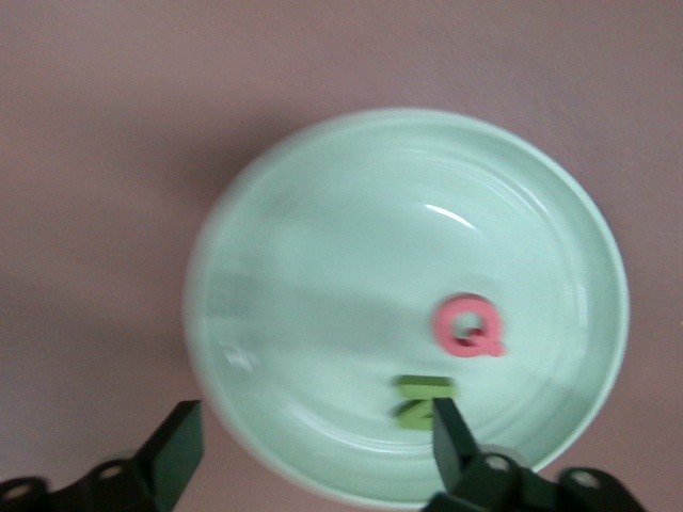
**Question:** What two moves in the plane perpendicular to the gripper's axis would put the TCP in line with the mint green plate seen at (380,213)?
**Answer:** 2.8 centimetres right / 7.6 centimetres up

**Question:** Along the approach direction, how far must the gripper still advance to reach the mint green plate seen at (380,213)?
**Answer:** 4.1 centimetres

